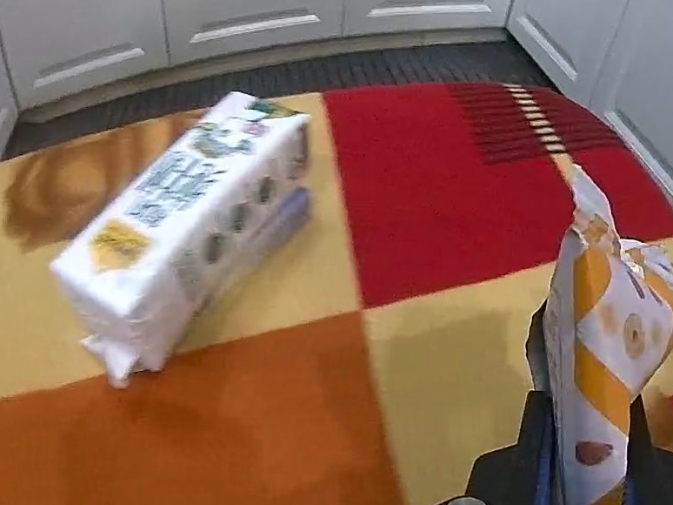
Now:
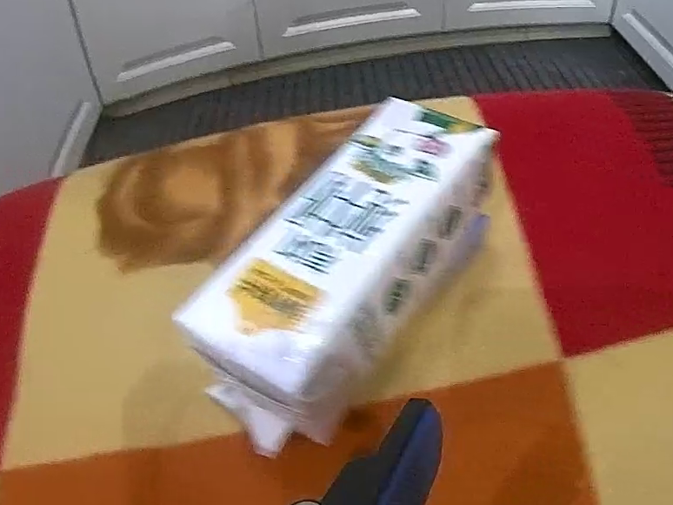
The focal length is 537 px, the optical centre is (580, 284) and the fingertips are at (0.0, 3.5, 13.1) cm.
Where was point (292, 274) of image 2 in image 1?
[135, 229]
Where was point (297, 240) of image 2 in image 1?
[142, 204]
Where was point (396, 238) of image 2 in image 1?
[213, 198]
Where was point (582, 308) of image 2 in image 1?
[386, 267]
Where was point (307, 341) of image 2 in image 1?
[138, 276]
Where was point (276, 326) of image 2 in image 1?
[119, 266]
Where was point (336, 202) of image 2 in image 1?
[174, 174]
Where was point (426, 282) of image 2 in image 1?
[242, 240]
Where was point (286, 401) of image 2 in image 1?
[122, 325]
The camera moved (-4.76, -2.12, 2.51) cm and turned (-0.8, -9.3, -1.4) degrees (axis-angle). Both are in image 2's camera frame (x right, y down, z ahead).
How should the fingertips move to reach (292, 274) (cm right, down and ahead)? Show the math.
Same point in image 1: (135, 229)
Lens distortion: too large to triangulate
Estimated depth ≈ 12.9 cm
Right of the camera ≈ -7.7 cm
Down from the camera ≈ -0.2 cm
Offset = (right, down, depth) − fingertips = (-7.7, -0.2, 12.9) − (0.0, 3.5, 13.1) = (-7.7, -3.7, -0.2) cm
If I closed now, would that point be between the fingertips? no
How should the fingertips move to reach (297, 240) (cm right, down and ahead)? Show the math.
Same point in image 1: (142, 204)
Lens distortion: too large to triangulate
Estimated depth ≈ 13.6 cm
Right of the camera ≈ -8.0 cm
Down from the camera ≈ -1.2 cm
Offset = (right, down, depth) − fingertips = (-8.0, -1.2, 13.6) − (0.0, 3.5, 13.1) = (-8.0, -4.7, 0.5) cm
If I closed now, would that point be between the fingertips? no
